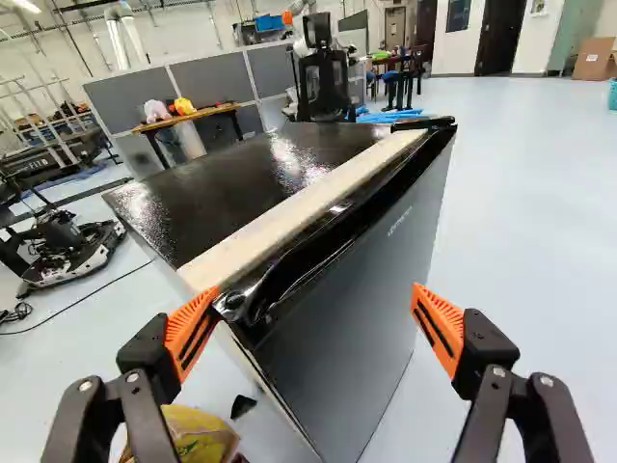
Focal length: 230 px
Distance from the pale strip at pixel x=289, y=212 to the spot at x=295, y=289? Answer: 0.09 m
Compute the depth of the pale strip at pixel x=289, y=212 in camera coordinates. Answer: 0.23 m
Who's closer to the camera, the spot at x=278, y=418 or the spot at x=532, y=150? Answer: The spot at x=278, y=418
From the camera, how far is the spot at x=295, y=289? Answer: 0.18 m
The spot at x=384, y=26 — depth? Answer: 6.83 m
